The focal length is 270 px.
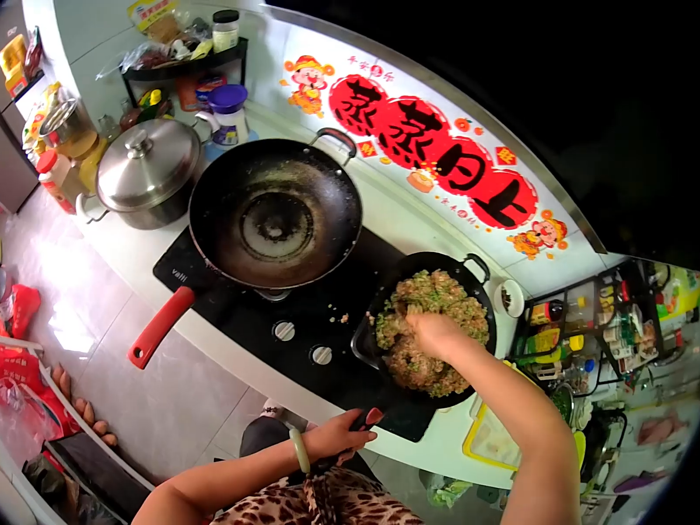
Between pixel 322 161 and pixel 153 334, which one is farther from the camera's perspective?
pixel 322 161

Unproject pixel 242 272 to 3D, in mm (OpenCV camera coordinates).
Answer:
(-199, 18, 473)

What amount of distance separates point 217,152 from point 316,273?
0.430m

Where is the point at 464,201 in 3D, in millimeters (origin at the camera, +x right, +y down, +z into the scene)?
(295, -155, 635)

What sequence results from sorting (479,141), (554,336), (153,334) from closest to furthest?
(153,334) → (479,141) → (554,336)

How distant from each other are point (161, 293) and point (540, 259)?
42.42 inches

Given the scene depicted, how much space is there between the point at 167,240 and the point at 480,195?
0.747m

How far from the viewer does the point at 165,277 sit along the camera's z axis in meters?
0.480

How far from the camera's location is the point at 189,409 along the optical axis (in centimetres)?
102.4

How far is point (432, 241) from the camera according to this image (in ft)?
2.451

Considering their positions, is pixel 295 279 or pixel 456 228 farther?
pixel 456 228

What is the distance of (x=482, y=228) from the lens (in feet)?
2.205

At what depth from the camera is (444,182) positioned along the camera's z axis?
2.028 ft

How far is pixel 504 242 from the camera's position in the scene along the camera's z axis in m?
0.661

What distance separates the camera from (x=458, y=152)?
1.774 ft

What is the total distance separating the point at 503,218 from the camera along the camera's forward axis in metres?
0.610

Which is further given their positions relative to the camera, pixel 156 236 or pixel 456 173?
pixel 456 173

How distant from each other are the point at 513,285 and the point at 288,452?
30.40 inches

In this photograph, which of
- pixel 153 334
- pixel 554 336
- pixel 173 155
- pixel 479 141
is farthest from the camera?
pixel 554 336

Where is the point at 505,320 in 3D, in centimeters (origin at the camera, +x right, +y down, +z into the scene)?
(50.5, 18.4, 75.1)

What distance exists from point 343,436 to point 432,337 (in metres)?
0.207

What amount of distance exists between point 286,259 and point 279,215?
0.100m

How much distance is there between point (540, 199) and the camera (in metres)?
0.500
